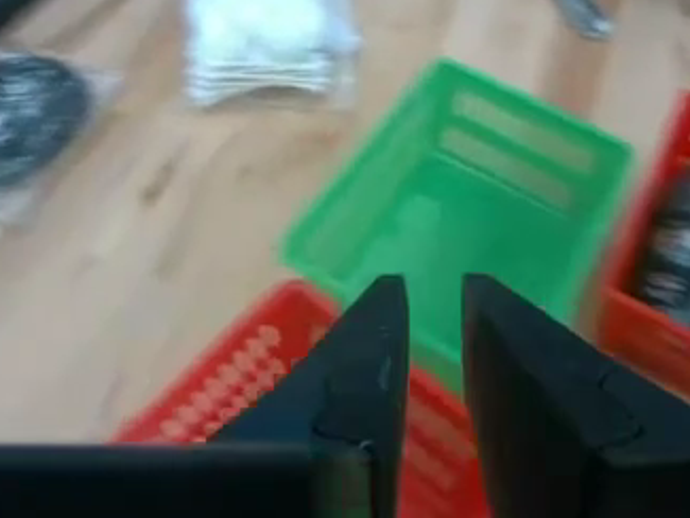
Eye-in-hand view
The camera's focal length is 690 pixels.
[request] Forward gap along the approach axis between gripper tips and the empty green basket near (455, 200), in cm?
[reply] 25.5 cm
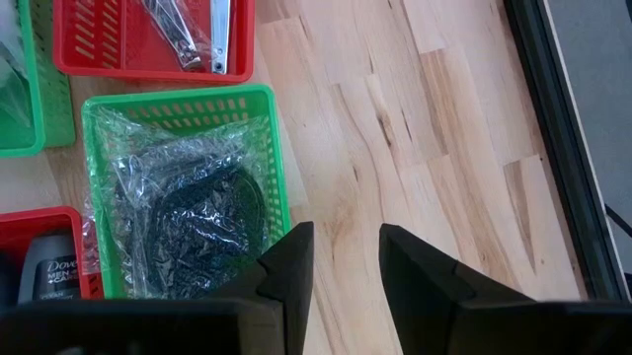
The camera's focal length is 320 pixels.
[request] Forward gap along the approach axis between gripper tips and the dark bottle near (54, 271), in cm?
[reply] 7.6 cm
